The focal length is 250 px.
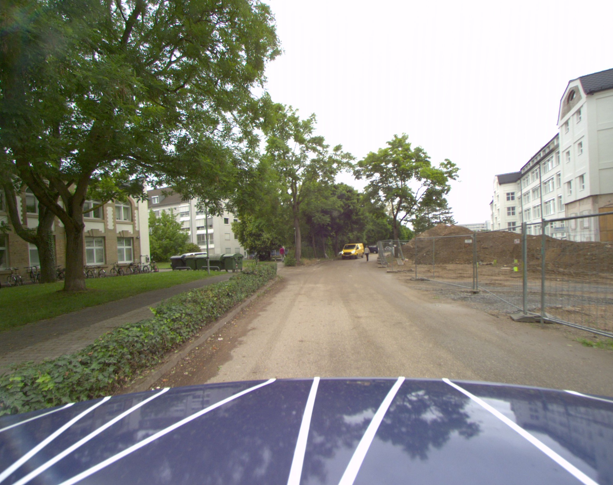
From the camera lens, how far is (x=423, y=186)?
62.7 feet

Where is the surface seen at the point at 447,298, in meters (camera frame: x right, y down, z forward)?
(4.81, 1.90, 8.25)

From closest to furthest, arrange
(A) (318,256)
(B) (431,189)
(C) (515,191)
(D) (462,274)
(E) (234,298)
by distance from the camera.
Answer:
(E) (234,298)
(D) (462,274)
(B) (431,189)
(A) (318,256)
(C) (515,191)

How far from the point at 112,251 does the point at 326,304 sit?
2161 centimetres

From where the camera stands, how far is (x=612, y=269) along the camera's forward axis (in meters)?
10.4

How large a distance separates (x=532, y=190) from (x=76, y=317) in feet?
245

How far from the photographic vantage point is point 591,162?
2639 centimetres

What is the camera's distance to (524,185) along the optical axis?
59.7 metres

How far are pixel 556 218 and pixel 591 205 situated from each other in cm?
2068

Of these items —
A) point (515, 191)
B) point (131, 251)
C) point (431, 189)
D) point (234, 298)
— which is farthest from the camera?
point (515, 191)

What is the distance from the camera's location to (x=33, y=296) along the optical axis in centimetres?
1008

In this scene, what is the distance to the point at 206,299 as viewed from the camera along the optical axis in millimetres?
5257

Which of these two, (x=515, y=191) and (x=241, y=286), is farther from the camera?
(x=515, y=191)

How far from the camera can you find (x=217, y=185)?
5.05 metres

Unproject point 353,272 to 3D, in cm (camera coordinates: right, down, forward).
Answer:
(329, 209, 1707)

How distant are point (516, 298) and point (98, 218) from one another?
27229 mm

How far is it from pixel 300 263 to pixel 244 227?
2005cm

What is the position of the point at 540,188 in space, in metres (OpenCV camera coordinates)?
(48.69, -11.21, 50.25)

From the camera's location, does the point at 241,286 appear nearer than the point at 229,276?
Yes

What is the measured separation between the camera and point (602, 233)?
26.1 meters

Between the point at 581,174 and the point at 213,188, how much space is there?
41.6 metres

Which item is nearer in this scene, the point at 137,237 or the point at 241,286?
the point at 241,286

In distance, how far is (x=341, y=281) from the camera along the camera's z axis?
12754 mm
